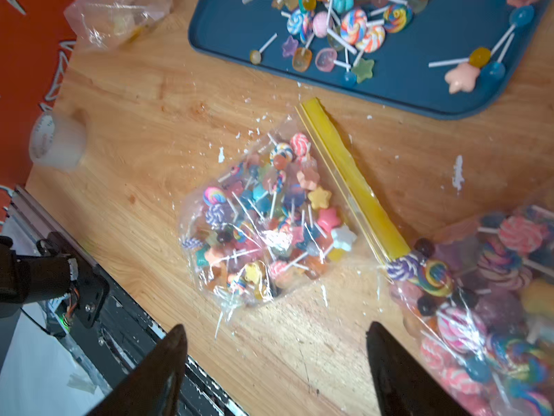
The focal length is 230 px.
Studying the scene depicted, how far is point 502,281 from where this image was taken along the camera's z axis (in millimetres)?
156

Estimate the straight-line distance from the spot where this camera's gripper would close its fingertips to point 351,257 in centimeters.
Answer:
14.8

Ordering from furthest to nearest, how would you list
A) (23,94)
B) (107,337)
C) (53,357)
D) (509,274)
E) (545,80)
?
(23,94) > (53,357) > (107,337) > (545,80) > (509,274)

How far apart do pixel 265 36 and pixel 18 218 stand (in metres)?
0.640

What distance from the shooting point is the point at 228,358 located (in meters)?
0.274

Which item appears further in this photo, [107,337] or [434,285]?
[107,337]

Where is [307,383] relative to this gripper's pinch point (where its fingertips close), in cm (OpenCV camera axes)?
(3.0, 11.3, 13.8)

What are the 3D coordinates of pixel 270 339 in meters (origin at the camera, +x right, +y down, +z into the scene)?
(-0.007, 0.132, 0.255)

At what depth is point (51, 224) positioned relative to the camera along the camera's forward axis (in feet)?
1.509

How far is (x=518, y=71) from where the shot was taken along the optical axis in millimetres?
188

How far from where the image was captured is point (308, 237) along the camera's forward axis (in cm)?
23.4

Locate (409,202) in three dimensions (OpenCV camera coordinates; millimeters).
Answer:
(121, -5, 212)

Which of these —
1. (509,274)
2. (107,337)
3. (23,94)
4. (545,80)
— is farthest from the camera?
(23,94)

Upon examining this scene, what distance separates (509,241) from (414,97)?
5.36 inches

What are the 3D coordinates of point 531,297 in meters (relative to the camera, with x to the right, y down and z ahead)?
(0.164, 0.054, 0.150)

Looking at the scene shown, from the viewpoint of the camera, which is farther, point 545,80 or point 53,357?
point 53,357

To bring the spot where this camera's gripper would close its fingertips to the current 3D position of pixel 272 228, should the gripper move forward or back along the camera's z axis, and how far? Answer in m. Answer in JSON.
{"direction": "forward", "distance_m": 0.147}

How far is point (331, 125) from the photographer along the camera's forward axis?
239mm

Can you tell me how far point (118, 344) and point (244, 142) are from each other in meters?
0.335

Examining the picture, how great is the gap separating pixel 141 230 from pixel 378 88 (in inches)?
14.22

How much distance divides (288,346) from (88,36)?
526mm

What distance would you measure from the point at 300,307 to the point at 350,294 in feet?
0.177

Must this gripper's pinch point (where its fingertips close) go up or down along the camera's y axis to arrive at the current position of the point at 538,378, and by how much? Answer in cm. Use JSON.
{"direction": "down", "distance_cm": 5.2}

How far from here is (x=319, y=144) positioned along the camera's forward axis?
247 millimetres

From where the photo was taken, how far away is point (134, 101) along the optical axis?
1.294ft

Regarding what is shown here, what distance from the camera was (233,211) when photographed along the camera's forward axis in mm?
259

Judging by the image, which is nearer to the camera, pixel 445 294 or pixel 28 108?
pixel 445 294
